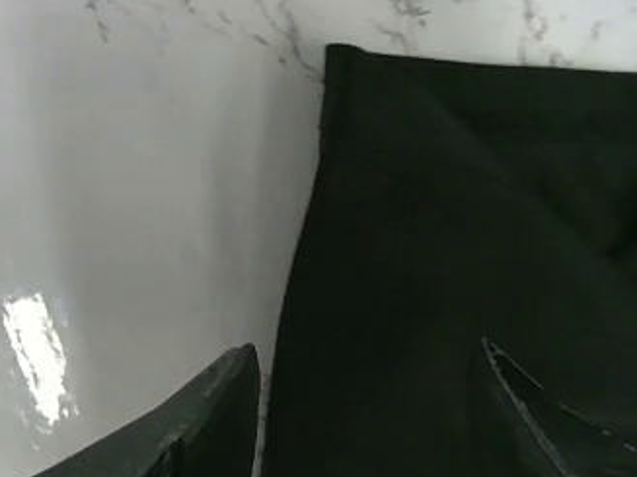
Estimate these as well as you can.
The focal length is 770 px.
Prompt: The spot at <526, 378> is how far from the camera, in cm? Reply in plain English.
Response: Approximately 12.4cm.

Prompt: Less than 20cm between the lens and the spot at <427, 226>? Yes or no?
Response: yes

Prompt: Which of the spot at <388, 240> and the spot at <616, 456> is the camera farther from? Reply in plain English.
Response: That's the spot at <388, 240>.

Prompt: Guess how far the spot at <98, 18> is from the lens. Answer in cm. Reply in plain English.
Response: Close to 14.9cm.

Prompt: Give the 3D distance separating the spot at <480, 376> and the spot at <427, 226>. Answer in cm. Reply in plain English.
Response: They're about 3.8cm apart.

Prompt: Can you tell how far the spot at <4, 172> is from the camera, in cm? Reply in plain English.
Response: Somewhere near 15.0cm.

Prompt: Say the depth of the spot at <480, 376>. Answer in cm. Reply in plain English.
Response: The depth is 13.8cm.

